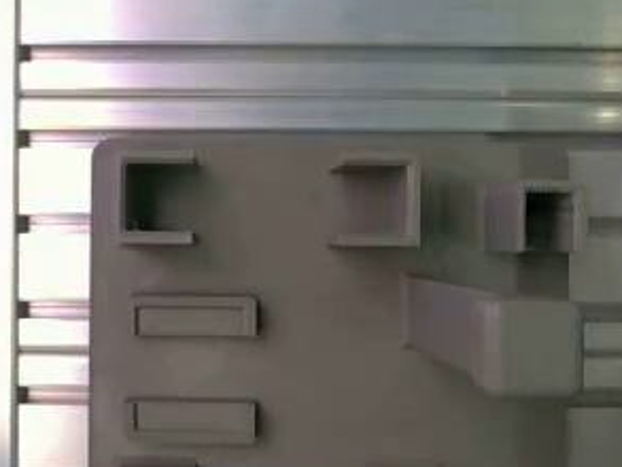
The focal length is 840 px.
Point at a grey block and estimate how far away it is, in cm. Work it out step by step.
Position in the image: (519, 344)
Edge pixels: (483, 389), (498, 295)
Size in pixels = sqrt((498 - 483)^2 + (389 - 295)^2) = 95 px
Real size ≈ 2.8 cm
Depth = focal length * real size / size in pixels = 840 * 2.8 / 95 = 24.8 cm
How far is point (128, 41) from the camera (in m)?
0.39
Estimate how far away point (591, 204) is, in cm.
38.8
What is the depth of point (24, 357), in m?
0.39
